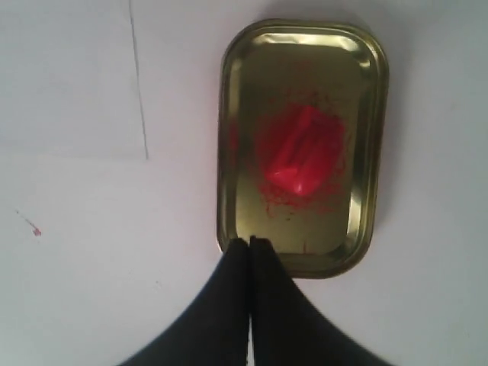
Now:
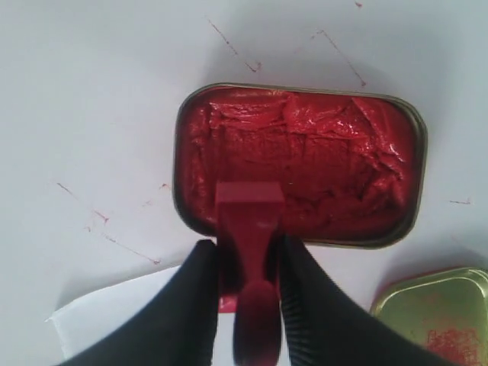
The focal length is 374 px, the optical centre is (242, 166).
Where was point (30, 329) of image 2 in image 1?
out of view
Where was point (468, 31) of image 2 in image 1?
out of view
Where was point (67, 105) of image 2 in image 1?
out of view
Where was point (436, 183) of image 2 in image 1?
out of view
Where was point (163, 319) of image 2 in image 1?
on the gripper
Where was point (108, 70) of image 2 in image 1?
out of view
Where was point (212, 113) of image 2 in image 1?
out of view
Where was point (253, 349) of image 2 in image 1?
moved
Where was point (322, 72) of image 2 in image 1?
out of view
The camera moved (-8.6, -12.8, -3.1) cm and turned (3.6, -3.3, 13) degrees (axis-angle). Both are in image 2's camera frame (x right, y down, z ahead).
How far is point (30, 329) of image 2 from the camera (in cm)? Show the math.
Same point in image 1: out of view, so can't triangulate
Estimated depth ≈ 23.9 cm
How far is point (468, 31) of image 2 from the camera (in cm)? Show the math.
Same point in image 1: out of view, so can't triangulate
Estimated depth ≈ 22.1 cm
